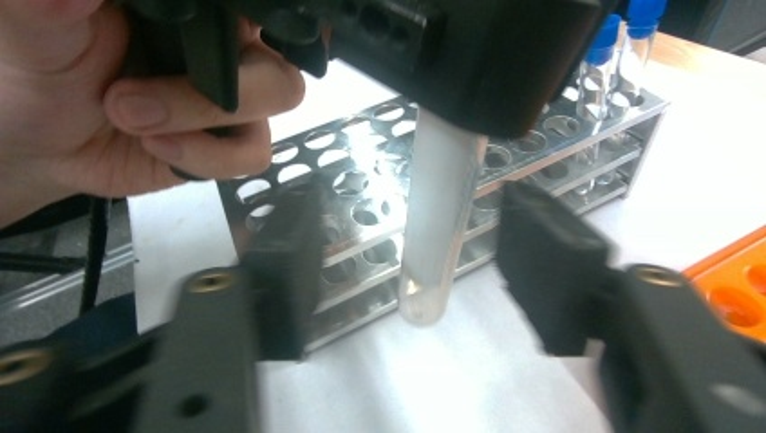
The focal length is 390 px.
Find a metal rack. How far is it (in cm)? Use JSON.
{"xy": [550, 152], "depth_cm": 20.1}
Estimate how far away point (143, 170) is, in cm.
16.0
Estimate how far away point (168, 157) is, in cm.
13.9
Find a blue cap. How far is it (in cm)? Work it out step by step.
Position in the image: (640, 31)
Edge pixels: (629, 18), (658, 18)
Size in the image = 658 − 629 = 29 px
Real size ≈ 1.4 cm
Depth = focal length × real size / size in the image = 390 × 1.4 / 29 = 18.8 cm
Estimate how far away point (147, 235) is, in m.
0.302
